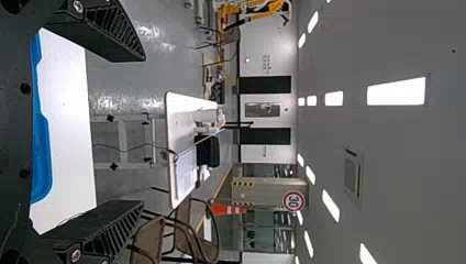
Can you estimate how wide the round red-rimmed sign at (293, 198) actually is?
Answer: 45.2 cm
